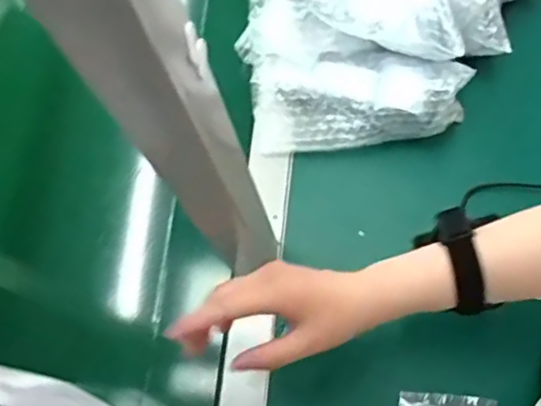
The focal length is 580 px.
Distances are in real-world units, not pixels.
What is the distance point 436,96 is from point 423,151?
0.07m

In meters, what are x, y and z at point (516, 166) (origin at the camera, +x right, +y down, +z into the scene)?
(0.263, -0.041, 0.594)

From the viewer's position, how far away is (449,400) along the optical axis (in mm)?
489

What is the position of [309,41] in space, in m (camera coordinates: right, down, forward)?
(0.040, -0.153, 0.575)

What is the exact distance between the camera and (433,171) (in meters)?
0.59

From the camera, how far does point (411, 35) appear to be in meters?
0.52

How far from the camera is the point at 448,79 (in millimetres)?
527

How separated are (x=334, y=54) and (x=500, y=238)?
271 millimetres

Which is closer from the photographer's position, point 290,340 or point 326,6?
point 290,340

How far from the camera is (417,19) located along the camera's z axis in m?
0.51

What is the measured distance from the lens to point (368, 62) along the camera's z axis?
1.871 feet

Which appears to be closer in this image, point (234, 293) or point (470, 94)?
point (234, 293)

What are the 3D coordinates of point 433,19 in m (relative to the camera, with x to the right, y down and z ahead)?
(0.141, -0.156, 0.499)

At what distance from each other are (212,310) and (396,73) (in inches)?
12.64

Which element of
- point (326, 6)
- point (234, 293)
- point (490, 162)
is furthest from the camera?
point (490, 162)

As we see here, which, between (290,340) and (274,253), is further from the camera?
(274,253)

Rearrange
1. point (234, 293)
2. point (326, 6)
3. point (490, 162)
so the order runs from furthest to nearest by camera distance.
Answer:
point (490, 162) → point (326, 6) → point (234, 293)

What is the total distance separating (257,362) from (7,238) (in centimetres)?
50.4

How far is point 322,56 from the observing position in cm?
57.8

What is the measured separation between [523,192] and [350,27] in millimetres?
228

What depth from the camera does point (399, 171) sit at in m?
0.59

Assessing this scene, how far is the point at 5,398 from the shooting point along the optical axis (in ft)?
1.31

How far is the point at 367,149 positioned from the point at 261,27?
15.3 centimetres
